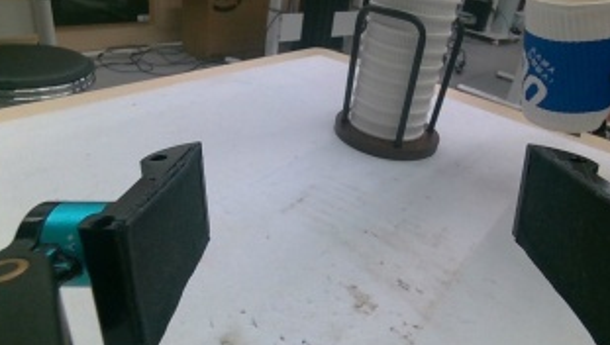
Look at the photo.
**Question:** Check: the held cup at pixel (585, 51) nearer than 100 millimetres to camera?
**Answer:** no

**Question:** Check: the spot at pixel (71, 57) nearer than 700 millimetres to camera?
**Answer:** no

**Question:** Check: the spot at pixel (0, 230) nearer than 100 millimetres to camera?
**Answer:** no

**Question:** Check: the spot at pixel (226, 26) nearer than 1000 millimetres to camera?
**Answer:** no

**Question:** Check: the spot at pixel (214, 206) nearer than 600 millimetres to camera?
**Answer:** yes

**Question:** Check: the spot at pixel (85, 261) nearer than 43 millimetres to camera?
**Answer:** no

